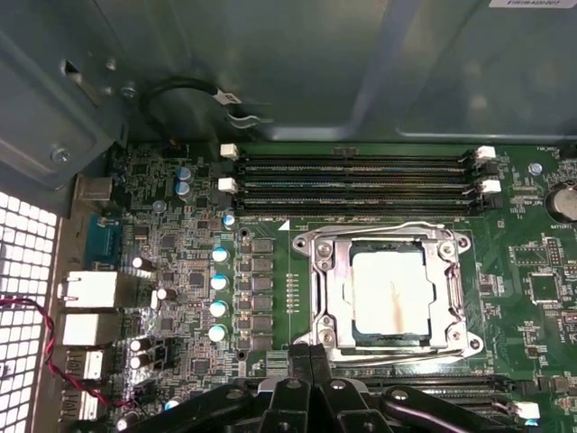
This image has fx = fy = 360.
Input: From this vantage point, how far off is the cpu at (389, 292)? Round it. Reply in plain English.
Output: Relative to the camera, the cpu at (389, 292) sits at a depth of 19 centimeters.
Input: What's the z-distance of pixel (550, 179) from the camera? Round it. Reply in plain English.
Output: The depth of pixel (550, 179) is 22 centimeters.
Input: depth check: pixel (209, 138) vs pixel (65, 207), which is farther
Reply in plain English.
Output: Of pixel (209, 138) and pixel (65, 207), the more remote from the camera is pixel (209, 138).
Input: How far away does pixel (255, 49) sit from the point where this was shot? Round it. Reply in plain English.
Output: The camera sees pixel (255, 49) at a depth of 15 centimeters.
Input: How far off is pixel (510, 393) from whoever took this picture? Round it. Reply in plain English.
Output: In camera coordinates, pixel (510, 393) has a depth of 18 centimeters.
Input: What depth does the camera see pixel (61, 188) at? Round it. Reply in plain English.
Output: Pixel (61, 188) appears at a camera distance of 17 centimeters.
